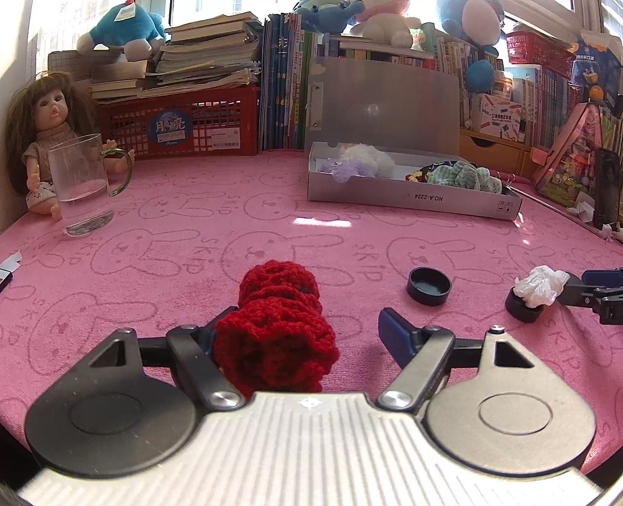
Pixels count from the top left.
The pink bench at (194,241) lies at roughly 251 mm from the camera.
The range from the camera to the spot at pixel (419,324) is 176 mm.
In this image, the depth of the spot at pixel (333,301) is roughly 195 mm.
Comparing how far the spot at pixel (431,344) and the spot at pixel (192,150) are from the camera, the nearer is the spot at pixel (431,344).
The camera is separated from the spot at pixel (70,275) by 193 mm.
